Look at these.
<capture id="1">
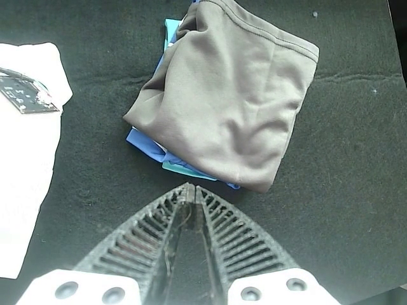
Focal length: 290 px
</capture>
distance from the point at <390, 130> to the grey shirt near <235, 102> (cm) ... 28.5
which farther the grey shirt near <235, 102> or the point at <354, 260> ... point at <354, 260>
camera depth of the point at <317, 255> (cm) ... 37.3
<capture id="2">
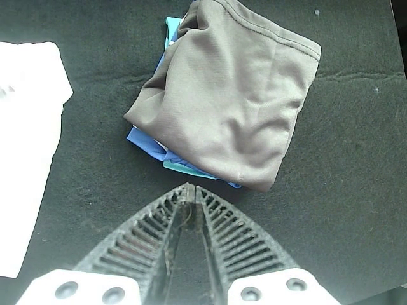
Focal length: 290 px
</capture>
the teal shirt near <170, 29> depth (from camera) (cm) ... 33.0
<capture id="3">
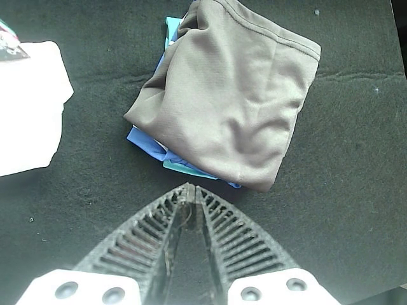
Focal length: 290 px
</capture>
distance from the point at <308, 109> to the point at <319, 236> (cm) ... 16.8
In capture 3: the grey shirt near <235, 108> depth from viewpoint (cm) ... 29.8
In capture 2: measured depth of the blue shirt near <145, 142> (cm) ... 29.6
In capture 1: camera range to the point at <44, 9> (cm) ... 30.6
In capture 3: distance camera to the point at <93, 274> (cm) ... 7.6
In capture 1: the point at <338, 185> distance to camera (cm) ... 39.6
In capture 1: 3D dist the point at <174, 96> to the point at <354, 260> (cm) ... 32.5
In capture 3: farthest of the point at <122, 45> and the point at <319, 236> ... point at <319, 236>
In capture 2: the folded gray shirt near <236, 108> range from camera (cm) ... 29.8
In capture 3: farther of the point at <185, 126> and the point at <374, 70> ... point at <374, 70>
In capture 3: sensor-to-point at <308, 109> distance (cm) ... 39.4
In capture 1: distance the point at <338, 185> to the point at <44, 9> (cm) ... 41.5
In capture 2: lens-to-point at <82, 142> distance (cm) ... 29.8
